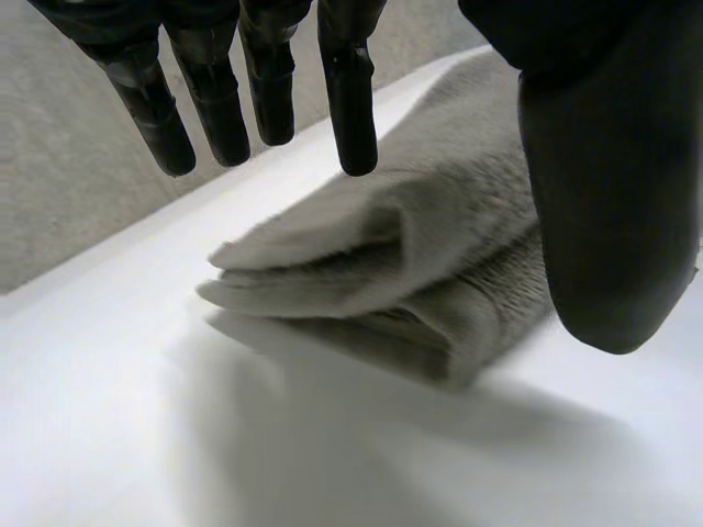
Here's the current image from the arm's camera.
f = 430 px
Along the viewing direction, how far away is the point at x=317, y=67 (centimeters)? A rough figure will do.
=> approx. 78 centimeters
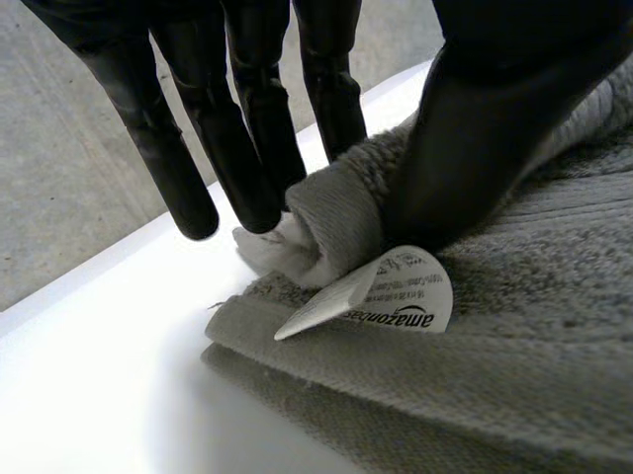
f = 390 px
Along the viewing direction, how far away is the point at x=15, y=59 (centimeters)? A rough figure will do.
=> approx. 45 centimeters
